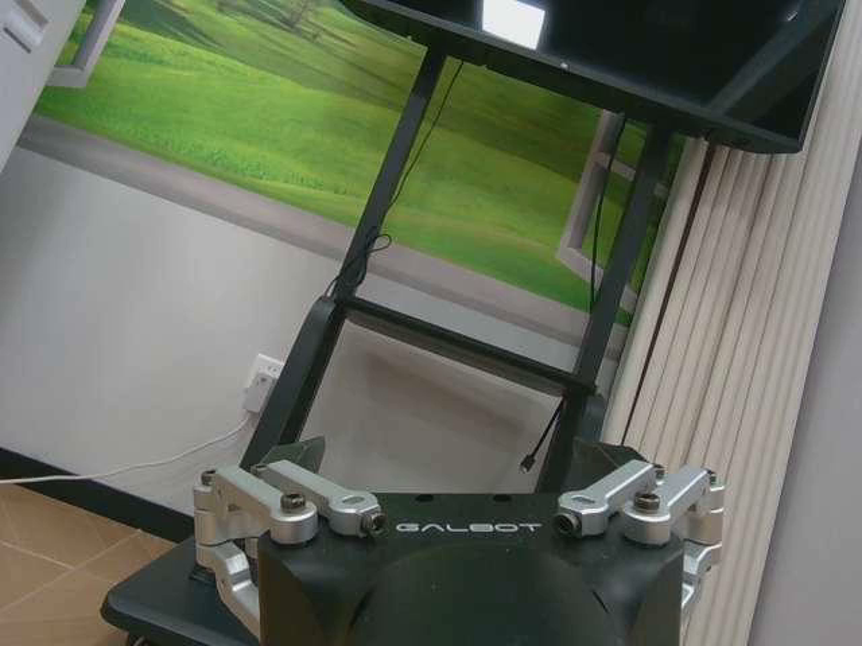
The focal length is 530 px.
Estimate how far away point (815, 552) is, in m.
0.971
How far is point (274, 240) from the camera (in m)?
1.212
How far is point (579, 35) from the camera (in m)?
1.030
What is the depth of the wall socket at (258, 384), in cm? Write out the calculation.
Actual span ≈ 12.5 cm
Opposite edges: (246, 410), (271, 358)
Span in the image = √((271 - 246)² + (410 - 358)²) = 58 px
Distance from the camera = focal length × actual span / span in the image = 530 × 12.5 / 58 = 114.2 cm
